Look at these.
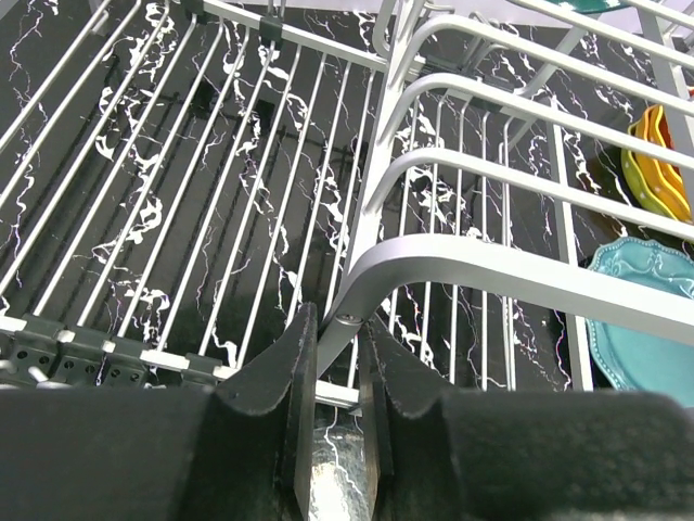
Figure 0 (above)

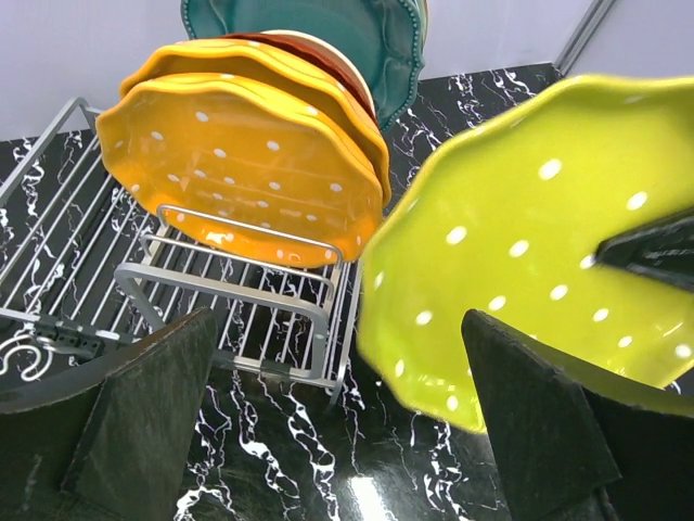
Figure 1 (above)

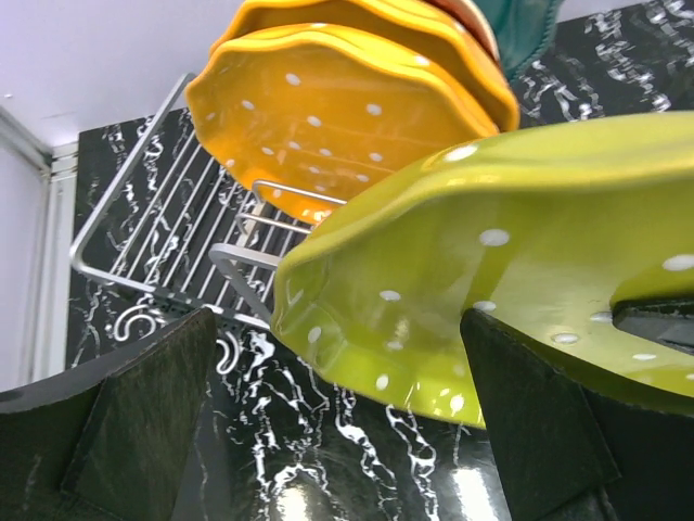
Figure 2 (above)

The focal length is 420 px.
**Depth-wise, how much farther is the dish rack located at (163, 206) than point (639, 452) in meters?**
The dish rack located at (163, 206) sits 0.51 m further back.

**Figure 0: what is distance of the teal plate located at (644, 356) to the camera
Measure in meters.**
0.39 m, roughly.

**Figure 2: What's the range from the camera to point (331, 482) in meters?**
Point (331, 482) sits about 0.43 m away.

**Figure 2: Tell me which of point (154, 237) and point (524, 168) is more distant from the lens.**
Point (154, 237) is the farther one.

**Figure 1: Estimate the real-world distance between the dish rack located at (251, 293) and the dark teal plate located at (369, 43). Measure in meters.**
That's roughly 0.23 m.

